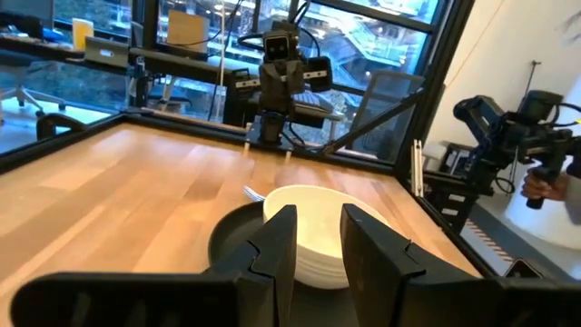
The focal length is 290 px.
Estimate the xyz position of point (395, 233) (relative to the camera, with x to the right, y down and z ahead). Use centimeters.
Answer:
(2.7, 1.8, 7.9)

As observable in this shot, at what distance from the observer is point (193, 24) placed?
1158 mm

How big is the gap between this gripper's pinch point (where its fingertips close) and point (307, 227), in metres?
0.27

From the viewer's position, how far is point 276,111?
732mm

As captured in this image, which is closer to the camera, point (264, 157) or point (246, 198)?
point (246, 198)

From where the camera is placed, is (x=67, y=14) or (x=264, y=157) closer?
(x=264, y=157)

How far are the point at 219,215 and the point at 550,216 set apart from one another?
360.6cm

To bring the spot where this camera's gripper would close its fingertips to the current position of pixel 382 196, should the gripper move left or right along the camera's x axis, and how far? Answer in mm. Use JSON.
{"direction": "right", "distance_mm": 188}

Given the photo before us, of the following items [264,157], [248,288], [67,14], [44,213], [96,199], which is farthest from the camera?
[67,14]

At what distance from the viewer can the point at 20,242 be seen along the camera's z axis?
1.001 feet

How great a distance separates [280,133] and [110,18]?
2943 mm

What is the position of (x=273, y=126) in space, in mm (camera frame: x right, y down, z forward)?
(-49, -100, 748)

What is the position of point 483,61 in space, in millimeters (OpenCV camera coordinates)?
(1925, -1061, 2941)

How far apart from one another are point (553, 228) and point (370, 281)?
378.8 centimetres

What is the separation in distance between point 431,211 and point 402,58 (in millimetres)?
2872

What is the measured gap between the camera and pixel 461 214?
0.83 m

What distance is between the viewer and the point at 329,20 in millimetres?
2933

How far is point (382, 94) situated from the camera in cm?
156.7

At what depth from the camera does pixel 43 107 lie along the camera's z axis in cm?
274.3

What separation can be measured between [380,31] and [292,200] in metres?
3.09

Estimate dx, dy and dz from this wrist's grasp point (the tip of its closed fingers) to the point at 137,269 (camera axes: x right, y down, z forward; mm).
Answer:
(-174, 90, 198)

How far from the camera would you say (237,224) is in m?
0.38

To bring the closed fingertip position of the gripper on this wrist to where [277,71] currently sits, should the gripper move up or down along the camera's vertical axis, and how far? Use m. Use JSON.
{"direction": "up", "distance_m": 0.195}

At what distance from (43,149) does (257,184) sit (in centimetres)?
35.9

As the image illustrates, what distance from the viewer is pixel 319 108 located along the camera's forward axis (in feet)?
3.49

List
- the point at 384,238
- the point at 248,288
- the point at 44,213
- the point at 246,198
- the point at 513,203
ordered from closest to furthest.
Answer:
the point at 248,288, the point at 384,238, the point at 44,213, the point at 246,198, the point at 513,203

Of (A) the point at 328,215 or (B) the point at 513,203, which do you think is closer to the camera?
(A) the point at 328,215
